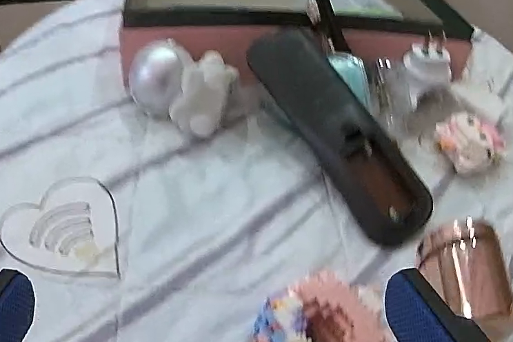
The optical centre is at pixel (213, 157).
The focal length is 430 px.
[request] Locate the white plush toy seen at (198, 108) in 3D relative to the camera. Output x, y, z in cm, where the axes are x right, y down, z forward.
[reply] -0.4, -2.4, 24.9
[request] Relative to the camera, where is the silver ball? Axes are x right, y down, z forward; units are cm.
[reply] -3.1, -5.1, 26.0
